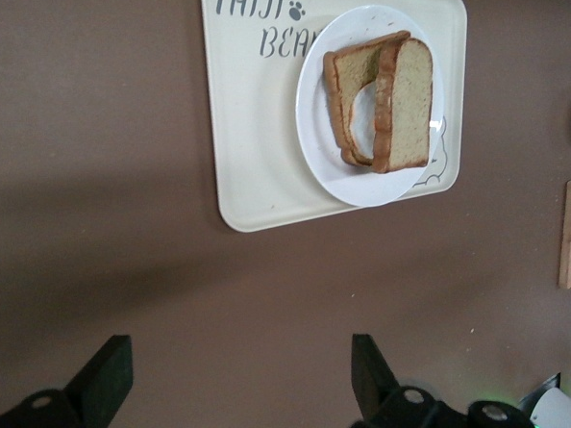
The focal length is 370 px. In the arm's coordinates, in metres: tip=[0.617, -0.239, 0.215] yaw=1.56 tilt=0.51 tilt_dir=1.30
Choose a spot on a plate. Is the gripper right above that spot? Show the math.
Plate: at (358, 187)
Where the gripper would land: (144, 225)
Gap right in the picture ~ 0.258 m
Gap up in the picture ~ 0.012 m
Picture right, in the arm's axes = (cos(yaw), sin(yaw)) = (cos(1.56), sin(1.56)) = (0.011, 1.000)
Picture up, in the arm's axes = (-sin(yaw), cos(yaw)) = (-1.000, 0.011)
Move = gap right * picture right + gap up * picture up = 0.258 * (0.011, 1.000) + 0.012 * (-1.000, 0.011) = (-0.009, 0.258) m
Target = tip + move = (0.617, -0.239) + (-0.009, 0.258) = (0.608, 0.019) m
Length of the move = sqrt((-0.009)**2 + 0.258**2) = 0.258 m
Lined up (within 0.02 m)? 0.258 >= 0.02, so no
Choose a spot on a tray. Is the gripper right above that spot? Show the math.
Tray: at (266, 13)
Where the gripper would land: (144, 225)
Gap right in the picture ~ 0.139 m
Gap up in the picture ~ 0.202 m
Picture right, in the arm's axes = (cos(yaw), sin(yaw)) = (cos(1.56), sin(1.56)) = (0.011, 1.000)
Picture up, in the arm's axes = (-sin(yaw), cos(yaw)) = (-1.000, 0.011)
Move = gap right * picture right + gap up * picture up = 0.139 * (0.011, 1.000) + 0.202 * (-1.000, 0.011) = (-0.200, 0.141) m
Target = tip + move = (0.617, -0.239) + (-0.200, 0.141) = (0.417, -0.098) m
Length of the move = sqrt((-0.200)**2 + 0.141**2) = 0.245 m
Lined up (within 0.02 m)? 0.245 >= 0.02, so no
